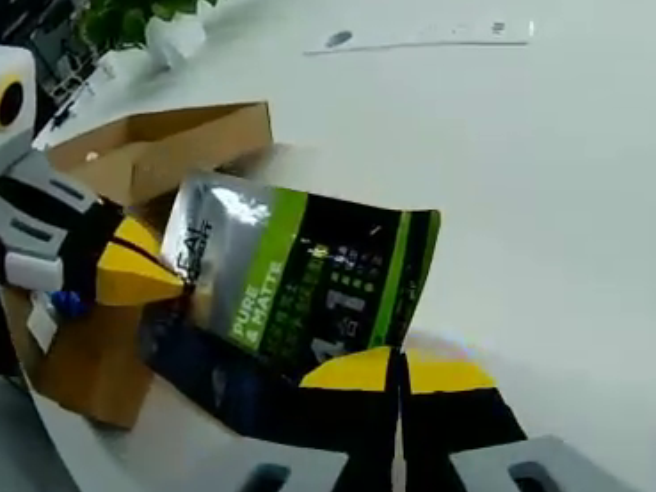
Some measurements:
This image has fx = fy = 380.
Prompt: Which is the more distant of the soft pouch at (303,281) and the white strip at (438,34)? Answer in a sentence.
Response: Seen from the camera, of the soft pouch at (303,281) and the white strip at (438,34) the further one is the white strip.

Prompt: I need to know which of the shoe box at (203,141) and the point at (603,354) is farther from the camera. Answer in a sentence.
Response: When the shoe box at (203,141) and the point at (603,354) are compared by camera distance, the farther is the shoe box at (203,141).

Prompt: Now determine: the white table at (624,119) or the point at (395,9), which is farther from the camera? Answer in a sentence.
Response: Between the white table at (624,119) and the point at (395,9), the greater distance from the camera belongs to the point at (395,9).

